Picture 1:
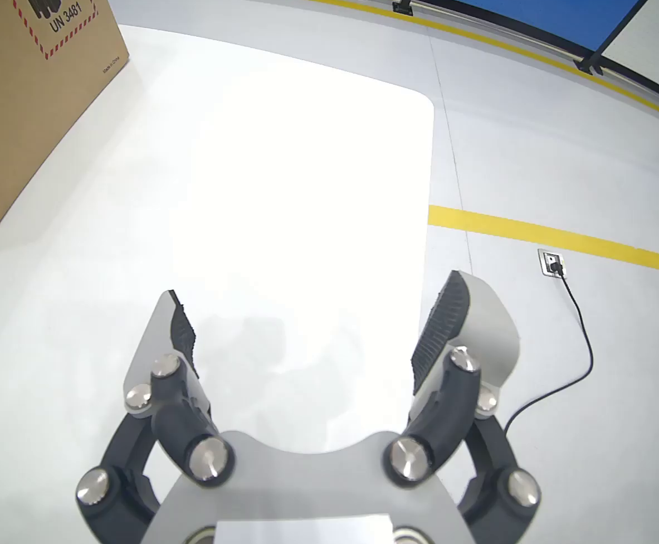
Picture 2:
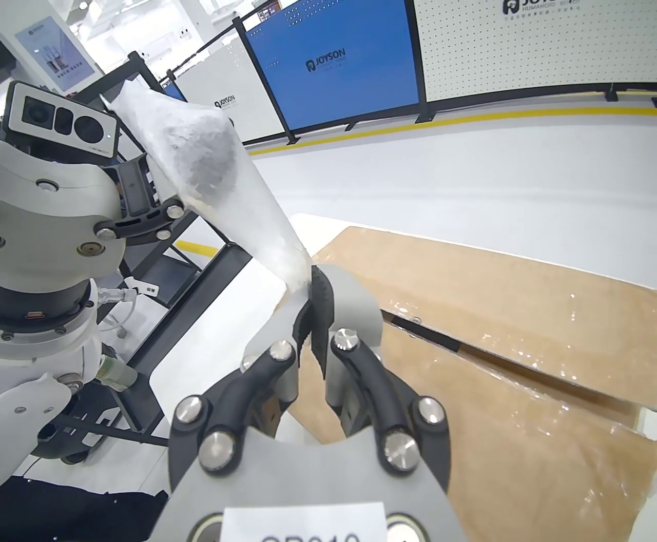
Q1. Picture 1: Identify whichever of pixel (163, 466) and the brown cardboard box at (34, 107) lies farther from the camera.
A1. the brown cardboard box at (34, 107)

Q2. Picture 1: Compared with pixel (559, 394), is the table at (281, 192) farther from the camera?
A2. no

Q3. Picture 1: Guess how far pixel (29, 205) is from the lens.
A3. 23 centimeters

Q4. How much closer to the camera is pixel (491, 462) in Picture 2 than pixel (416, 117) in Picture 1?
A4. 20 centimeters

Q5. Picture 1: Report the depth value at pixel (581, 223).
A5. 120 centimeters

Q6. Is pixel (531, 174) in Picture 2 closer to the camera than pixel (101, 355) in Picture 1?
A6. no

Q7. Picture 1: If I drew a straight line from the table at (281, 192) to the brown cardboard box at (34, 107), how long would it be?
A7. 25 centimeters

